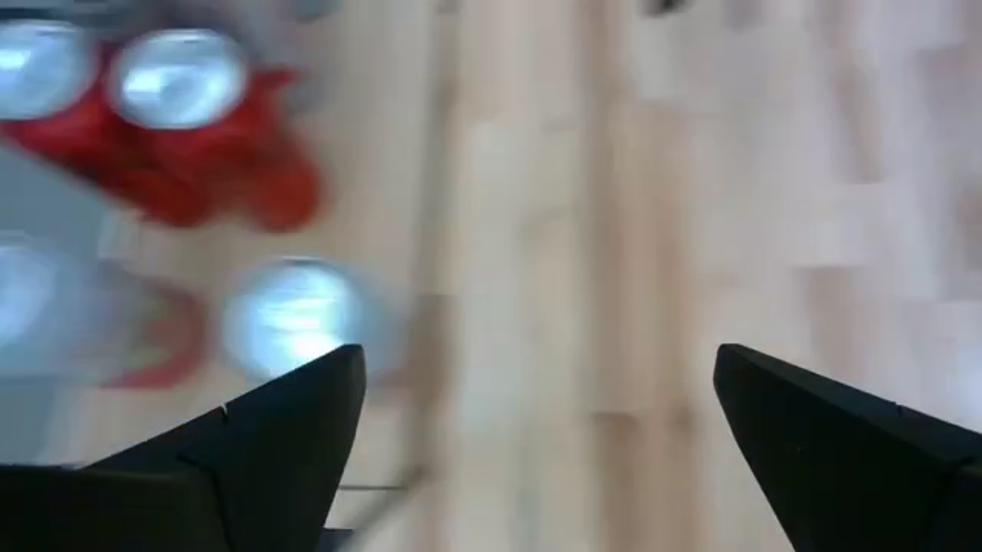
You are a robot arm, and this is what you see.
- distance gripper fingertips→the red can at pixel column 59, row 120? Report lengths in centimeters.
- The gap from the gripper tips to the red can at pixel column 59, row 120 is around 26.7cm.
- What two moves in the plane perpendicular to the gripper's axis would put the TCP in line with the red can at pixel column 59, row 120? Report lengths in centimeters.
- The alignment correction needed for the red can at pixel column 59, row 120 in the tool frame is 21.7cm to the left and 4.8cm up.
